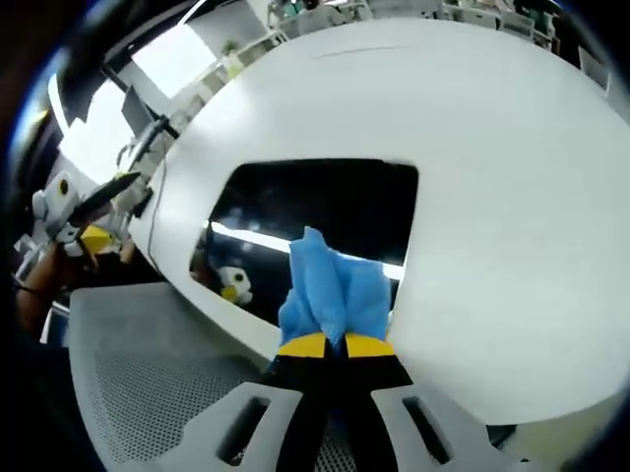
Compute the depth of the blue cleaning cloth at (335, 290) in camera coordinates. 4.5 in
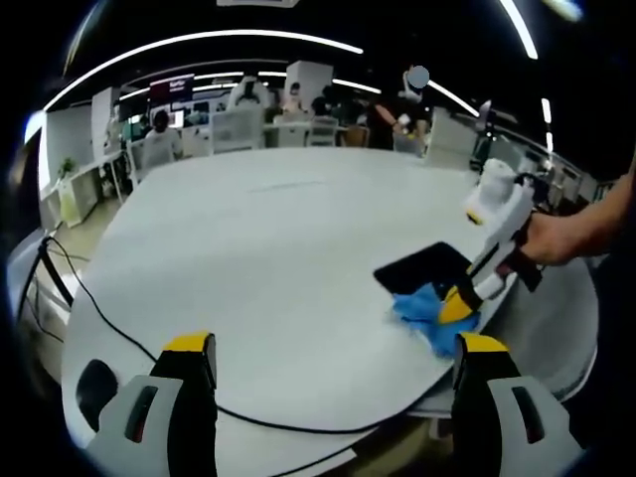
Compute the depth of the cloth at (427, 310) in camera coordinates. 9.4 in
